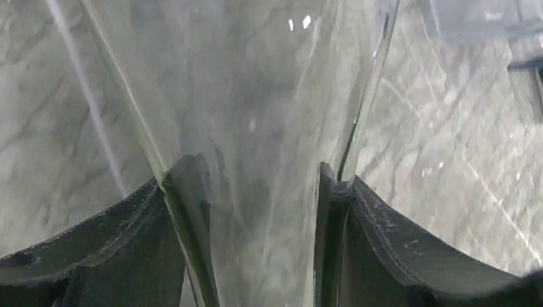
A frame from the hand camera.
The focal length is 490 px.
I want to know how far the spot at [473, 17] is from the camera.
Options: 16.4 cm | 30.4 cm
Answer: 16.4 cm
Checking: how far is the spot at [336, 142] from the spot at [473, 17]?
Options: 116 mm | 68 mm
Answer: 68 mm
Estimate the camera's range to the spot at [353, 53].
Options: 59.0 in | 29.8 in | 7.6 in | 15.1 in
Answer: 7.6 in
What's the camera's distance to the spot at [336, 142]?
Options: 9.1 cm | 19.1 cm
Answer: 19.1 cm
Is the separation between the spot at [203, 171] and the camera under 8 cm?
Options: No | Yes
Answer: No
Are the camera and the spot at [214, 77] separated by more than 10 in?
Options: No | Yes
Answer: No
